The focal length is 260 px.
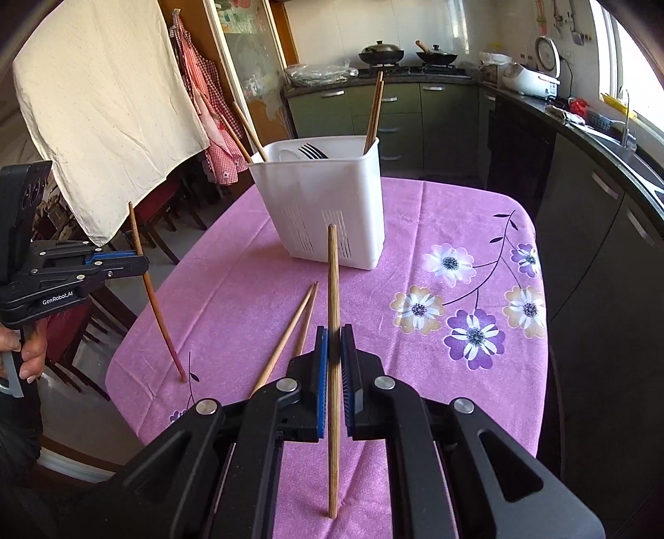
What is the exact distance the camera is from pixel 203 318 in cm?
33.4

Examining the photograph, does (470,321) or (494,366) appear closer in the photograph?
(494,366)

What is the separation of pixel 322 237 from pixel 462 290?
18.4cm

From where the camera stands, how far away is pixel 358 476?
0.571ft

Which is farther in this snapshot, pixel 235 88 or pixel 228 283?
pixel 235 88

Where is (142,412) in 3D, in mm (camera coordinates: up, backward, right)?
(-192, -242, -259)

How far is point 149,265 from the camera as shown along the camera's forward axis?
176.3 cm

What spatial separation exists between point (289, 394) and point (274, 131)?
1592 millimetres

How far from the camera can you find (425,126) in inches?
56.26

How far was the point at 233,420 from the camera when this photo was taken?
0.224 ft

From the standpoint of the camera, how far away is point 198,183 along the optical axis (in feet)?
6.796

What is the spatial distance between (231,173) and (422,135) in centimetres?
125.6

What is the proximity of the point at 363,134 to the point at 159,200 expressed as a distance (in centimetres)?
151.2

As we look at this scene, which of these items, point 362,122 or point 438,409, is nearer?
point 438,409

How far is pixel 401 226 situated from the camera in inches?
14.81

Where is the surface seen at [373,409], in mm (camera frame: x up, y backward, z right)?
(-44, -73, 14)

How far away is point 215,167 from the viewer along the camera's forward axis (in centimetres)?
112.9
